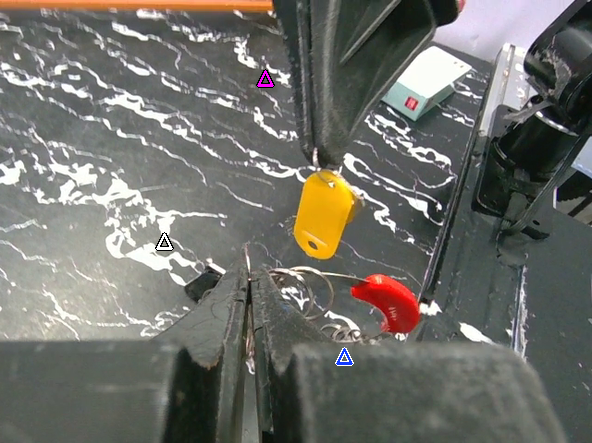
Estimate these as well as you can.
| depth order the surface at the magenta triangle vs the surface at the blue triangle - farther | the surface at the magenta triangle |
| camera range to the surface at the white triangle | 283 millimetres |
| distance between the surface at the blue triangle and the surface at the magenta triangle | 453 millimetres |
